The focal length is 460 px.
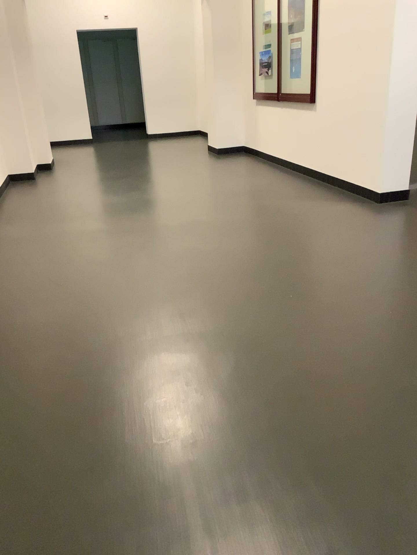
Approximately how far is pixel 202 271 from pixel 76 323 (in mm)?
890

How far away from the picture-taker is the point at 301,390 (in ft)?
5.77

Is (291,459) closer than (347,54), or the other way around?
(291,459)

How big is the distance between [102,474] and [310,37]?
484 cm

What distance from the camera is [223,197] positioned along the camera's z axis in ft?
15.1

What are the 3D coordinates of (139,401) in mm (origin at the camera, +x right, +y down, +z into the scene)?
(-260, 493, 1755)

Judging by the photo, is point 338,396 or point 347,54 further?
point 347,54

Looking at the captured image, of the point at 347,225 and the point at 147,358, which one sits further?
the point at 347,225

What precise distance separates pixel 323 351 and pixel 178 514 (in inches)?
38.7

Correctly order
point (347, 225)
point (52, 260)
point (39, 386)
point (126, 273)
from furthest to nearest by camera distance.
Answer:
point (347, 225), point (52, 260), point (126, 273), point (39, 386)

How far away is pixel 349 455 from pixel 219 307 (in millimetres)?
1139

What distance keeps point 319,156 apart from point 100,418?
4057 millimetres

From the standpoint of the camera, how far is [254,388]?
70.6 inches

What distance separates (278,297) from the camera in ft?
8.27

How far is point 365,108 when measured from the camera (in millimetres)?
4102

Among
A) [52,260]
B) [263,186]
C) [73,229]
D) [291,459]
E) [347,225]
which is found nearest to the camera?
[291,459]

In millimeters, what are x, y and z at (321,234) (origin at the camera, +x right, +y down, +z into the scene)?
(853, -280, 3463)

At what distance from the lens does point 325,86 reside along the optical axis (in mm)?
4672

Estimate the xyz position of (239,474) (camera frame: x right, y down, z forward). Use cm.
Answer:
(9, 62, 140)

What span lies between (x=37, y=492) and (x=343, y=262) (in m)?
2.18

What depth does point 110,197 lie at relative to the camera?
486 cm

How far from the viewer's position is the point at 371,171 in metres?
4.16

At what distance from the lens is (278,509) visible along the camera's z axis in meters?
1.28
